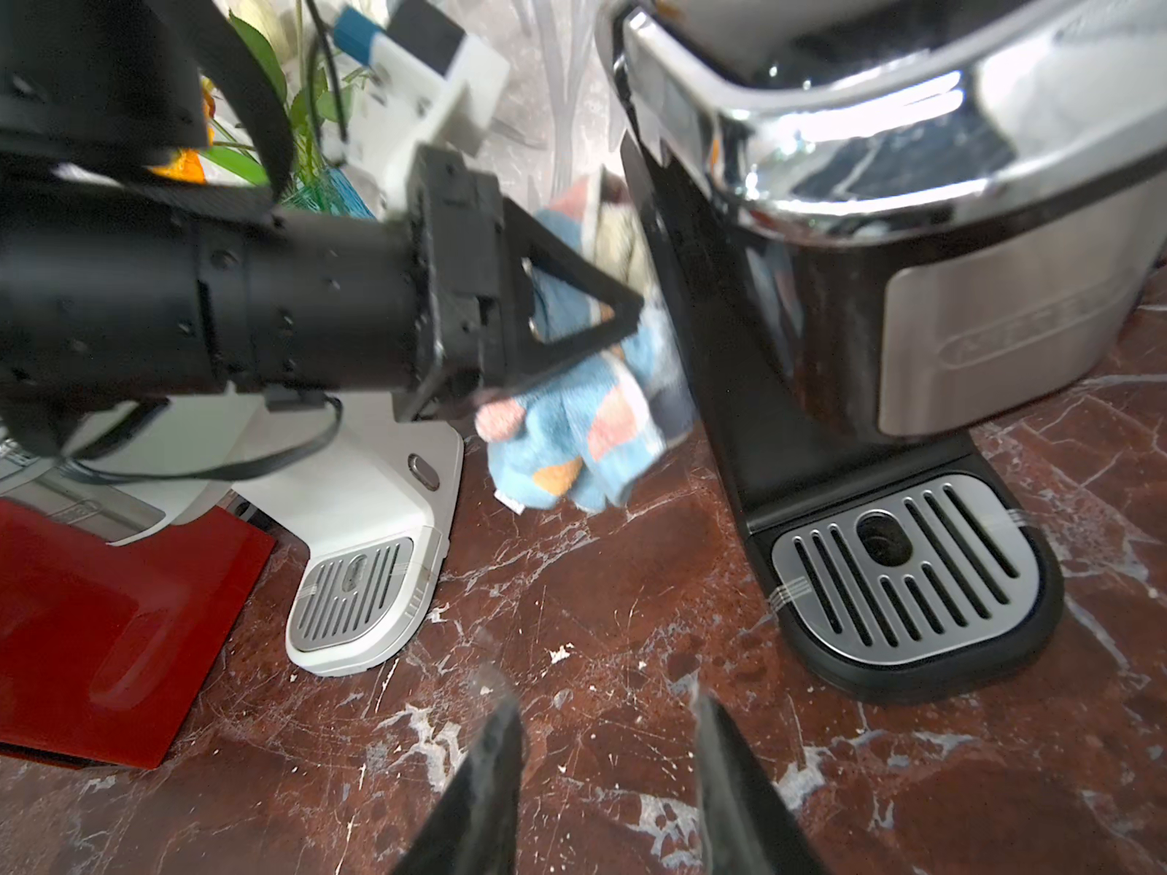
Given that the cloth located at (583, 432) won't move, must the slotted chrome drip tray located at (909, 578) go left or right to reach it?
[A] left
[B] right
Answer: [A] left
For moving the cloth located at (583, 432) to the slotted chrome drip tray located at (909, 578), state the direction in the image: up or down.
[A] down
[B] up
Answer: [A] down
